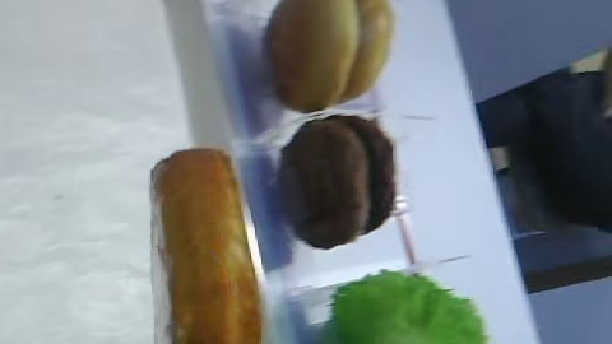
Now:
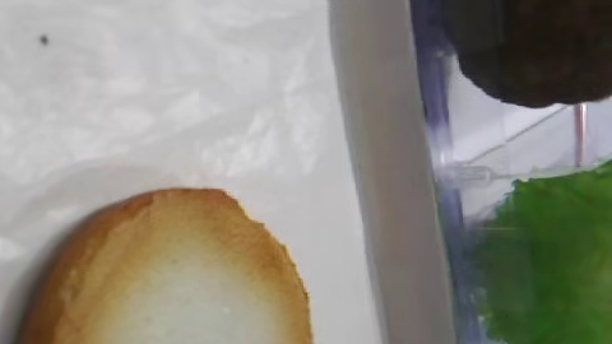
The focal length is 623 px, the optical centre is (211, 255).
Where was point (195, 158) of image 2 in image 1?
[124, 252]
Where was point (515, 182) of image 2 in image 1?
[334, 297]
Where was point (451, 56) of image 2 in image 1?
[291, 228]
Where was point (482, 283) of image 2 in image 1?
out of view
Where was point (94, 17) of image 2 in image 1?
[80, 187]
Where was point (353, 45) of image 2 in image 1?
hidden
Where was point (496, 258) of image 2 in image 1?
[325, 343]
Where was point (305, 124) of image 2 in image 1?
hidden
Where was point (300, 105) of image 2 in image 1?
hidden
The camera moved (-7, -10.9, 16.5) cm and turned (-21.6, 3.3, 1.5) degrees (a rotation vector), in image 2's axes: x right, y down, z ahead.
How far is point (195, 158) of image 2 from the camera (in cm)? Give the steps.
Same point in image 1: (124, 252)
Lens distortion: small
Without the rotation = (124, 252) rotated by (21.6, -3.3, -1.5) degrees = (75, 7)
Parallax in y = 7 - 158 = -151 px
Pixels from centre = 7 - 255 = -248 px
Depth = (focal length * move down - pixels from centre * move ahead) / parallax = (623 * (-10.9) - (-248) * 16.5) / (-151) = (-6790.7 - (-4092)) / (-151) = -2698.7 / (-151) = 17.9 cm
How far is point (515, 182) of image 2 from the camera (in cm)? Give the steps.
Same point in image 1: (334, 297)
Lens distortion: small
Without the rotation = (334, 297) rotated by (21.6, -3.3, -1.5) degrees = (300, 53)
Parallax in x = 300 - 515 = -215 px
Pixels from centre = 300 - 211 = 89 px
Depth = (focal length * move right - pixels from centre * move ahead) / parallax = (623 * (-7) - 89 * 16.5) / (-215) = (-4361 - 1468.5) / (-215) = -5829.5 / (-215) = 27.1 cm
